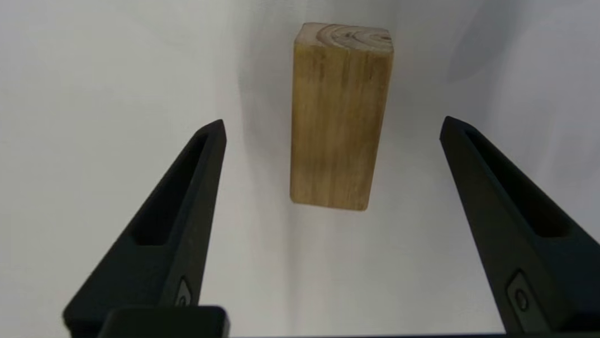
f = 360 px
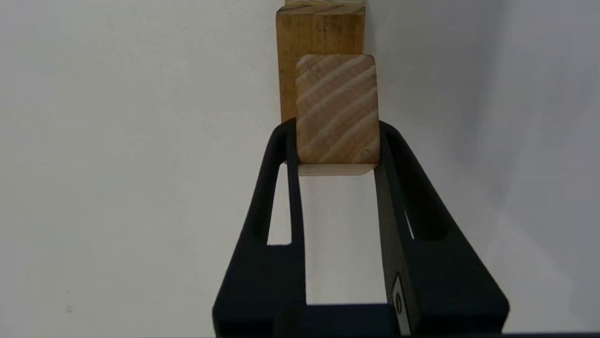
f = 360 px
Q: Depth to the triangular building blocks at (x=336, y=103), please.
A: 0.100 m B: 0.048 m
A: A
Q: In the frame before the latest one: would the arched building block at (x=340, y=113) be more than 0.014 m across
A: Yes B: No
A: A
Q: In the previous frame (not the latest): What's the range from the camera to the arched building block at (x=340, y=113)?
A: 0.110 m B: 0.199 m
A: A
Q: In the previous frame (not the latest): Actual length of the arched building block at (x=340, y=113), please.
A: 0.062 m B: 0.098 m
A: A
